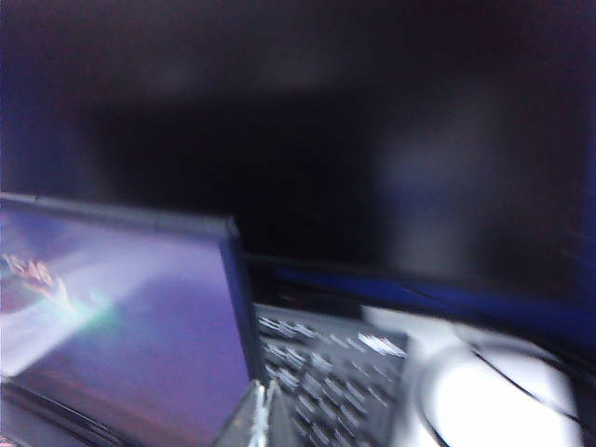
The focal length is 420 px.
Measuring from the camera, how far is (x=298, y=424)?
0.351m

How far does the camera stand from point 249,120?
0.314 meters

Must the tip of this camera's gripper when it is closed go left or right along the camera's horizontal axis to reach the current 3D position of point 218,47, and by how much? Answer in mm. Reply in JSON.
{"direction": "left", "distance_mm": 50}

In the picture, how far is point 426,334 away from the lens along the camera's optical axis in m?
0.464

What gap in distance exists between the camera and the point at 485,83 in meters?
0.247

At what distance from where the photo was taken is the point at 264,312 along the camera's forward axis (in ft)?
1.444

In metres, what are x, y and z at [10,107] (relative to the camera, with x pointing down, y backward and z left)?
(-0.107, -0.395, 0.273)

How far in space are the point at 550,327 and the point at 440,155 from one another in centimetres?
30.4

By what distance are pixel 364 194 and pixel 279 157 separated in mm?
70

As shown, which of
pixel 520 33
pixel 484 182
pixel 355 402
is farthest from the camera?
pixel 355 402

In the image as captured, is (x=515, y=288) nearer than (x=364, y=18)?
No

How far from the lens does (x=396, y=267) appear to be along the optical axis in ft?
1.085

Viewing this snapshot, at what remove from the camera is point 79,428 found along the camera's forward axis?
1.228 feet

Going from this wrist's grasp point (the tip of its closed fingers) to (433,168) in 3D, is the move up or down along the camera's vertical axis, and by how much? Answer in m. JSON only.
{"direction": "up", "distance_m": 0.073}

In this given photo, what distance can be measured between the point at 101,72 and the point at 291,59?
164 millimetres

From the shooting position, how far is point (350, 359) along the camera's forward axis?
0.381 meters

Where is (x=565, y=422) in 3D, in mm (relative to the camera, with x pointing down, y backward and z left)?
(169, -357, -222)

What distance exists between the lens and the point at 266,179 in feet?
1.098

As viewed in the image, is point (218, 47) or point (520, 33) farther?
point (218, 47)

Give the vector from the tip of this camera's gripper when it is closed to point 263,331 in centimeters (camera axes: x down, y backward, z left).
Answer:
(7.3, -32.8, 3.1)

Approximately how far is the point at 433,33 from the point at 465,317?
1.115 feet

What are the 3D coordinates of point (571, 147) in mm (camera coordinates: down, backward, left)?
(-43, -246, -155)

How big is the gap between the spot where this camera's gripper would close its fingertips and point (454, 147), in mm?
220

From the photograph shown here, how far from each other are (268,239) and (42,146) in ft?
0.790

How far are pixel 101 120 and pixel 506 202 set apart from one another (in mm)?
325

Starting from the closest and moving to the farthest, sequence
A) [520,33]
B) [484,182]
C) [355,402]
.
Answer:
[520,33]
[484,182]
[355,402]
